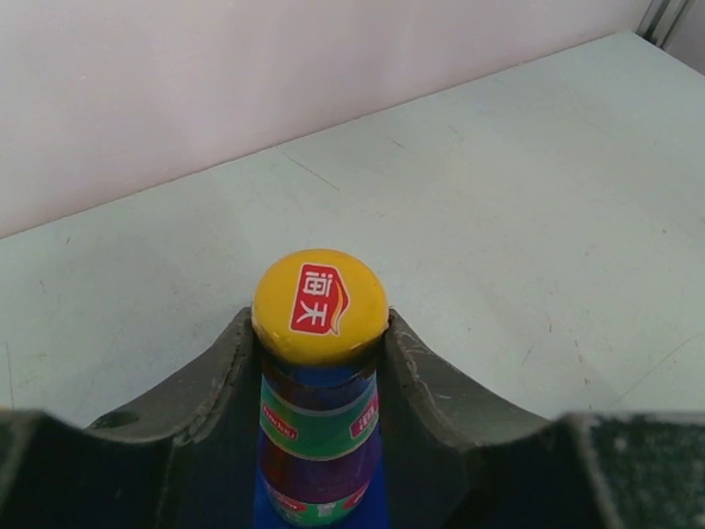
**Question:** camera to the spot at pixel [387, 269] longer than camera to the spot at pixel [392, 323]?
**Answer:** yes

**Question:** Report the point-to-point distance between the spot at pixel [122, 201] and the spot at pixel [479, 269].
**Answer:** about 27.9 centimetres

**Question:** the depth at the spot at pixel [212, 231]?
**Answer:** about 38.3 centimetres

